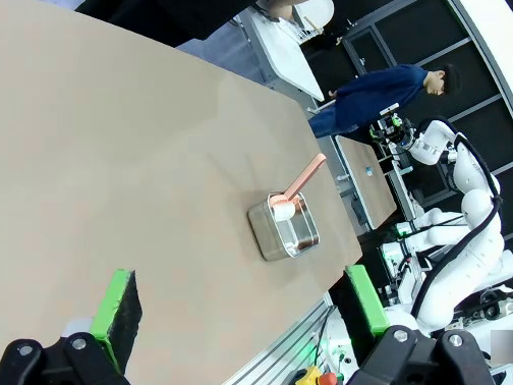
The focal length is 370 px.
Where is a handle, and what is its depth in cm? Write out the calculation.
Location: (321, 158)
Endpoints: (286, 198), (323, 155)
Size in the image = √((323 − 286)² + (198 − 155)²) = 57 px
Physical size ≈ 10.8 cm
Depth = focal length × physical size / size in the image = 370 × 10.8 / 57 = 70.1 cm
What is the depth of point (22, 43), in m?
0.403
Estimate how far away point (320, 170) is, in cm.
116.9
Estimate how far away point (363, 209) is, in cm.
204.4
